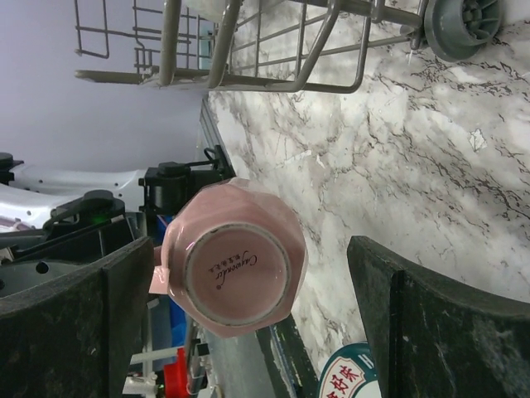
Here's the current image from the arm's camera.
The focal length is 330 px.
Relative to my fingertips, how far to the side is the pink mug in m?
left: 0.008 m

